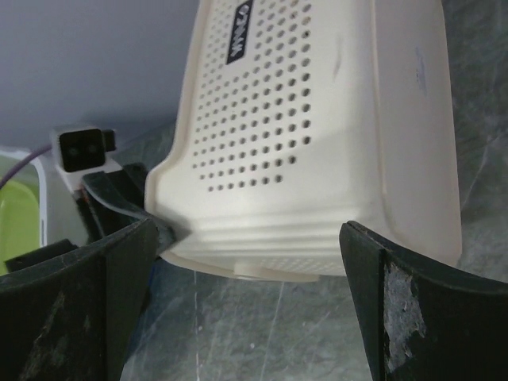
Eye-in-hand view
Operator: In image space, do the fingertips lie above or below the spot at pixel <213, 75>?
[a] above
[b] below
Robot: [b]
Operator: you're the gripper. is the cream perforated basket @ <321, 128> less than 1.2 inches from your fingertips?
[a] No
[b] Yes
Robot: [a]
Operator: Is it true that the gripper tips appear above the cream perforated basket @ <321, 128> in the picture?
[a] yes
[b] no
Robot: [b]
